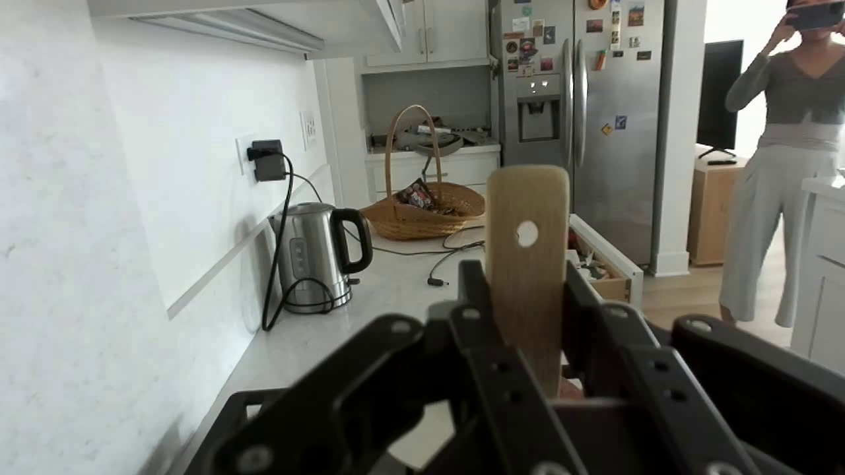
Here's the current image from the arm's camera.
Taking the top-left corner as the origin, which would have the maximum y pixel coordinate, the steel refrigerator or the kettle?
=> the kettle
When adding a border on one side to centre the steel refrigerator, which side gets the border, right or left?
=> right
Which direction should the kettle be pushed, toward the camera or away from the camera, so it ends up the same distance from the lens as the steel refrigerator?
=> away from the camera
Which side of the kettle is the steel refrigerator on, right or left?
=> right
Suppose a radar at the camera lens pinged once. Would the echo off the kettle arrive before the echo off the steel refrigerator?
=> yes
